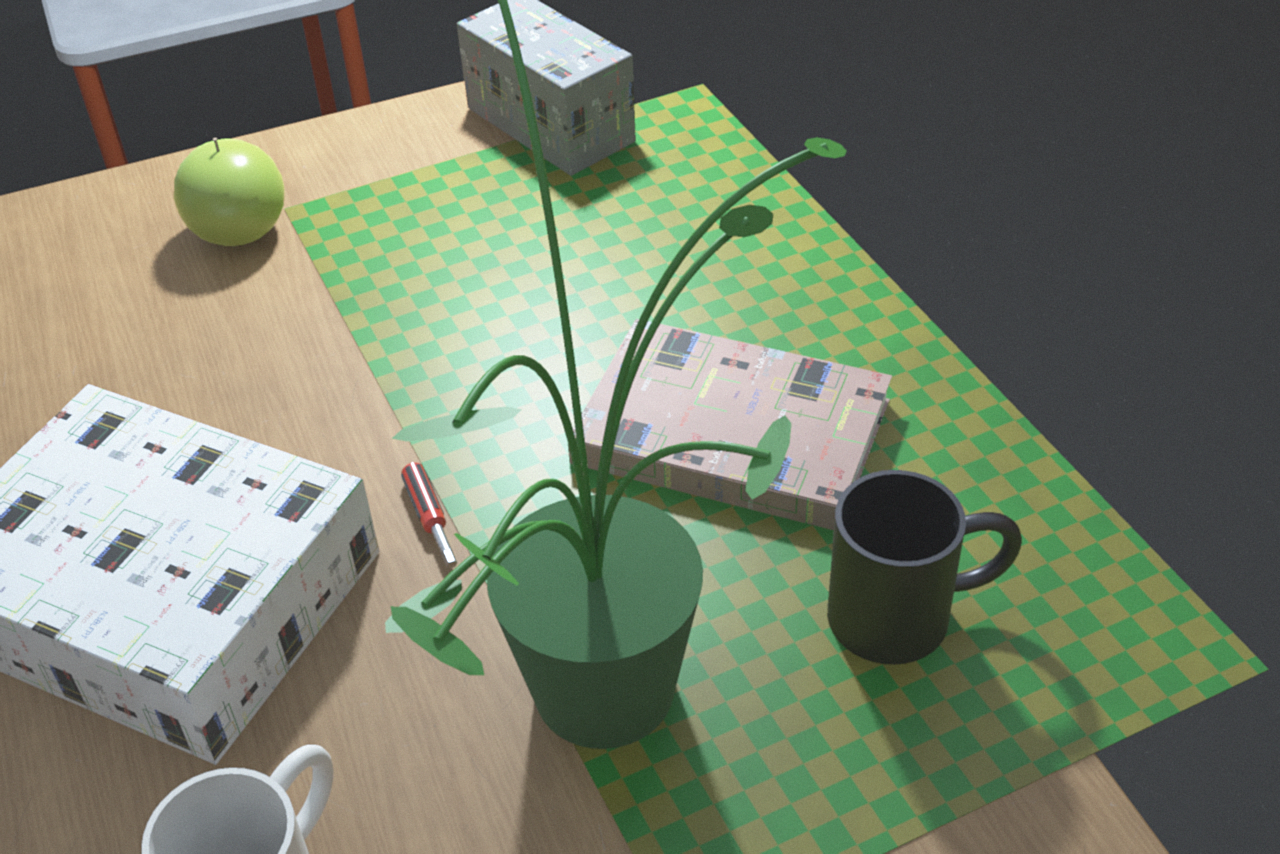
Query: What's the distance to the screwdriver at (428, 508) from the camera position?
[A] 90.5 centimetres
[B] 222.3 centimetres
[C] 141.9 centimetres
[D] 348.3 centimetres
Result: A
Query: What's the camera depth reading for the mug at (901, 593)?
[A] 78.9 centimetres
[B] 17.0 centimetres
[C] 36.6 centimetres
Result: A
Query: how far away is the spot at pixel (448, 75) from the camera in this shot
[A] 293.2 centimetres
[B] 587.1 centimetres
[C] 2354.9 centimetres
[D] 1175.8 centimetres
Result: A
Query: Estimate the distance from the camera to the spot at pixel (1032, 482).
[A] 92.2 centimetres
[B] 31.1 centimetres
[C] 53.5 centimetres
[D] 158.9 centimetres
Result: A
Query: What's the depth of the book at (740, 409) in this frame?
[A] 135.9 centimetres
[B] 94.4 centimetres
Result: B
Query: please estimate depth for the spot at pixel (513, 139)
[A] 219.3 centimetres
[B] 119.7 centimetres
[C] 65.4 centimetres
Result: B
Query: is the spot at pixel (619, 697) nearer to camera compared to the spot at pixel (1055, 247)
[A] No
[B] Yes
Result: B
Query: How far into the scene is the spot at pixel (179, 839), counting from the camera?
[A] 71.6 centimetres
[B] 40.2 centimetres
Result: A
